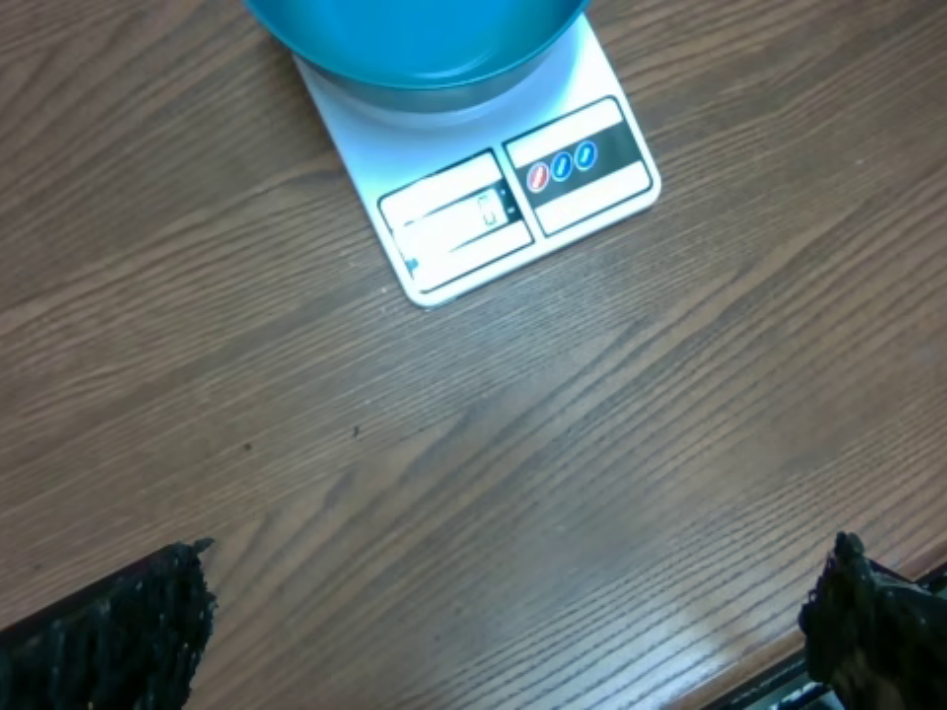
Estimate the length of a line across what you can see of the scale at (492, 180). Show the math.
Physical size ≈ 15.2 cm
Edges: (355, 188), (610, 69)
Size in the image = √((610 - 355)² + (188 - 69)²) = 281 px
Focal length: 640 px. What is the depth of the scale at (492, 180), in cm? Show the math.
Distance from the camera = focal length · physical size / size in the image = 640 · 15.2 / 281 = 34.6 cm
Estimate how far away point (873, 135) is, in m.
0.38
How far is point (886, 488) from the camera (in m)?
0.36
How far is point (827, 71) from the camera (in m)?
0.38
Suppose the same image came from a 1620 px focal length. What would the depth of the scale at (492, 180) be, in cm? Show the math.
Distance from the camera = focal length · physical size / size in the image = 1620 · 15.2 / 281 = 87.6 cm
